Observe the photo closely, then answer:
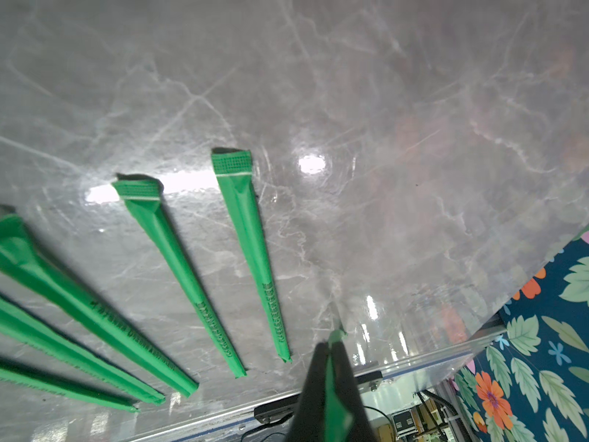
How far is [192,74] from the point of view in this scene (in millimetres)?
79

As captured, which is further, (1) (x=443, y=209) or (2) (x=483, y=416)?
(2) (x=483, y=416)

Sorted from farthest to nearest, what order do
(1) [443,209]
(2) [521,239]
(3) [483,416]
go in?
1. (3) [483,416]
2. (2) [521,239]
3. (1) [443,209]

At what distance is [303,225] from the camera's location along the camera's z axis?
13.2 centimetres

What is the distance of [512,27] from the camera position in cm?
7.8

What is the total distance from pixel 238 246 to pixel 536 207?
0.199m

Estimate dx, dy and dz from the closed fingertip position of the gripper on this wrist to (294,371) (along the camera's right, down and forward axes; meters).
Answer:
(-0.010, 0.119, 0.207)

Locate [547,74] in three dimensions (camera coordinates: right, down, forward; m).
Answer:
(0.107, -0.058, 0.091)

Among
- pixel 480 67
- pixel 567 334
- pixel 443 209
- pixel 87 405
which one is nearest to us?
pixel 480 67

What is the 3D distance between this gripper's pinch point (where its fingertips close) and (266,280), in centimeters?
6.3

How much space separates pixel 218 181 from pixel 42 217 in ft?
0.221

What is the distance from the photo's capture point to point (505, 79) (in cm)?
9.0

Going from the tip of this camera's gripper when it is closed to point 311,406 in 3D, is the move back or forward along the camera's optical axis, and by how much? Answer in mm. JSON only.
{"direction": "back", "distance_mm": 30}

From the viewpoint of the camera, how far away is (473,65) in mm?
85

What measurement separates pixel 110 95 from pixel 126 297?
0.108 m

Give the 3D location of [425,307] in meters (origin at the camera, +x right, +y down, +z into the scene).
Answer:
(0.136, 0.083, 0.243)

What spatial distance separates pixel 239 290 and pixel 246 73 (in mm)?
120

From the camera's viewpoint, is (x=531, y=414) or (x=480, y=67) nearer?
(x=480, y=67)

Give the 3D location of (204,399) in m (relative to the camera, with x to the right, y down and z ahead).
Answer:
(-0.102, 0.194, 0.308)

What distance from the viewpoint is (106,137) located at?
0.292 ft

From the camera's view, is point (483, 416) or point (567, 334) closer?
point (567, 334)

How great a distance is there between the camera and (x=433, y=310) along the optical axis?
0.825ft

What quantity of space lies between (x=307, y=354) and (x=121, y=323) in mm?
179

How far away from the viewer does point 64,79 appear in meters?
0.077

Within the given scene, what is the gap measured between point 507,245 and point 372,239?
5.12 inches

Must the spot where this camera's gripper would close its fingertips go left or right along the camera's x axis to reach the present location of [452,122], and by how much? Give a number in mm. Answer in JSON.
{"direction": "right", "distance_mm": 58}

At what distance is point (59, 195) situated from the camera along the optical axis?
101mm
